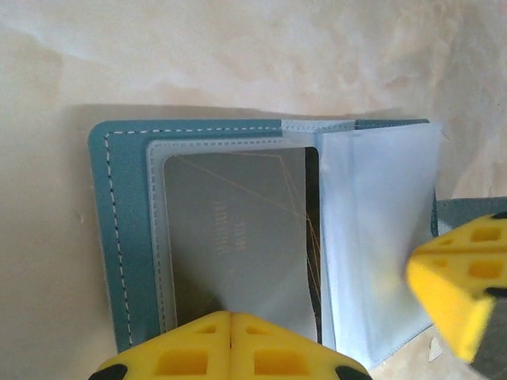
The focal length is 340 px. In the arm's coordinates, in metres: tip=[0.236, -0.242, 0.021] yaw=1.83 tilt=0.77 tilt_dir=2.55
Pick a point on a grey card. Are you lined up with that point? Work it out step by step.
Grey card: at (233, 226)
Where the gripper would land, going straight down: (213, 321)
Gap right in the image ≈ 0.005 m
Gap up in the image ≈ 0.029 m
Image right, in the arm's axes = (cos(yaw), sin(yaw)) = (cos(1.83), sin(1.83)) = (-0.256, 0.967)
Image up, in the arm's axes = (-sin(yaw), cos(yaw)) = (-0.967, -0.256)
Move = gap right * image right + gap up * image up = 0.005 * (-0.256, 0.967) + 0.029 * (-0.967, -0.256) = (-0.029, -0.003) m
Target = tip + move = (0.236, -0.242) + (-0.029, -0.003) = (0.207, -0.245) m
Length of the move = sqrt((-0.029)^2 + (-0.003)^2) = 0.029 m
Lined up (within 0.02 m)? 0.029 >= 0.02, so no
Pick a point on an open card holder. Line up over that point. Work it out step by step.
Open card holder: at (120, 244)
Where the gripper would land, going straight down: (213, 321)
Gap right in the image ≈ -0.029 m
Gap up in the image ≈ 0.024 m
Image right, in the arm's axes = (cos(yaw), sin(yaw)) = (cos(1.83), sin(1.83)) = (-0.256, 0.967)
Image up, in the arm's axes = (-sin(yaw), cos(yaw)) = (-0.967, -0.256)
Move = gap right * image right + gap up * image up = -0.029 * (-0.256, 0.967) + 0.024 * (-0.967, -0.256) = (-0.016, -0.034) m
Target = tip + move = (0.236, -0.242) + (-0.016, -0.034) = (0.220, -0.276) m
Length of the move = sqrt((-0.016)^2 + (-0.034)^2) = 0.038 m
Lined up already (within 0.02 m)? 0.038 >= 0.02, so no
